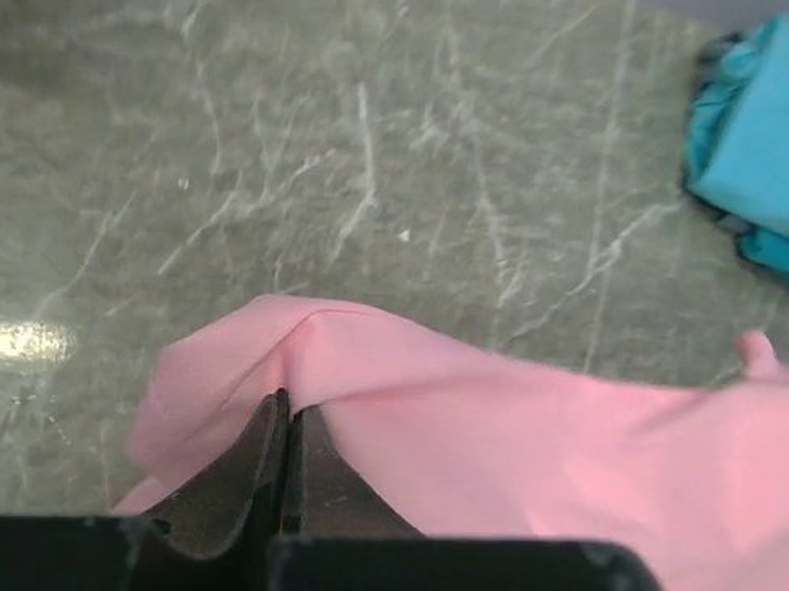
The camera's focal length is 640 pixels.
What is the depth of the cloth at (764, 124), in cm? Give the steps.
Real size: about 23.9 cm
Edges: (764, 25), (764, 266)
Apparent size = 266 - 25 = 241 px
Distance = focal length * real size / apparent size = 640 * 23.9 / 241 = 63.5 cm
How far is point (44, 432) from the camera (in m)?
0.39
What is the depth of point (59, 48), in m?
0.42
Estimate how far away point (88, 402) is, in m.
0.40
